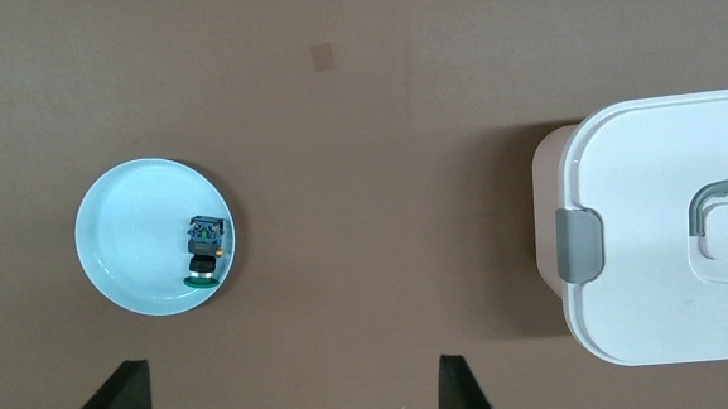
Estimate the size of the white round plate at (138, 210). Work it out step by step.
Physical size ≈ 18.5 cm
Edge pixels: (76, 246), (232, 227)
Size in pixels = √((232 − 76)² + (246 − 227)²) = 157 px
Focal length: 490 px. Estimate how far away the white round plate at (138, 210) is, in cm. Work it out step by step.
Distance = focal length × physical size / size in pixels = 490 × 18.5 / 157 = 57.7 cm
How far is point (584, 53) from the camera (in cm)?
54.8
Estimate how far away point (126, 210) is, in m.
0.57
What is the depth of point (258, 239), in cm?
57.8
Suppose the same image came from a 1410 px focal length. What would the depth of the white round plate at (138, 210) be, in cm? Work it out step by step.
Distance = focal length × physical size / size in pixels = 1410 × 18.5 / 157 = 166.1 cm
